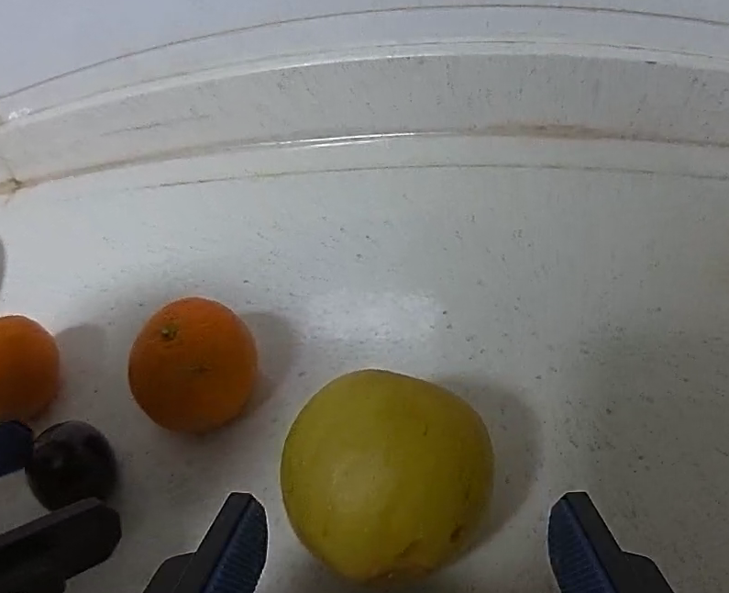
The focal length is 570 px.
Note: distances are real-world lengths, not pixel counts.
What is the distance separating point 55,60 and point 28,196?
0.092 m

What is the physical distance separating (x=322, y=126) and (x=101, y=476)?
0.200 meters

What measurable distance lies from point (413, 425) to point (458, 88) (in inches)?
7.61

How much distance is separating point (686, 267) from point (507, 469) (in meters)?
0.110

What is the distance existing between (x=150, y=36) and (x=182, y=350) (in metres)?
0.206

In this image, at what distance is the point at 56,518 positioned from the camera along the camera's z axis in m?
0.115

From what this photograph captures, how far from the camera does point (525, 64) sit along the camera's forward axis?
0.787 feet

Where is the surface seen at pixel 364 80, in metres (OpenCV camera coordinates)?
(-0.001, -0.105, 0.261)

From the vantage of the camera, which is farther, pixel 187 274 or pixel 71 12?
pixel 71 12

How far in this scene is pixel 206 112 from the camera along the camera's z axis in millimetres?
287

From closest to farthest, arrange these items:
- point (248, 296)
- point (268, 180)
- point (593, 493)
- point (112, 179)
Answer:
point (593, 493)
point (248, 296)
point (268, 180)
point (112, 179)

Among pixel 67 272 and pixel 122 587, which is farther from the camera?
pixel 67 272

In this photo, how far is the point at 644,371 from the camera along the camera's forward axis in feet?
0.532

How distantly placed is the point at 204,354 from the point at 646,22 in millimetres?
238

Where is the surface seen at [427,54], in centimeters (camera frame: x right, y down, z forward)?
(2.8, -11.4, 24.7)

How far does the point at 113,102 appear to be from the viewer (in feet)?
0.946

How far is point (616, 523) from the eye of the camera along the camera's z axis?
13.0 cm

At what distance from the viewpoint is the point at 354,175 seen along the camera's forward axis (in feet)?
0.860

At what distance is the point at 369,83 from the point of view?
0.859 ft

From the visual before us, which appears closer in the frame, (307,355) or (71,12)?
(307,355)

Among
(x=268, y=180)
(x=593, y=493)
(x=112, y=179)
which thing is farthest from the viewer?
(x=112, y=179)

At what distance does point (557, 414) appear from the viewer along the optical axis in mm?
157

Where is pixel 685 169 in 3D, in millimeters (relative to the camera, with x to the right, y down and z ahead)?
(150, -64, 233)
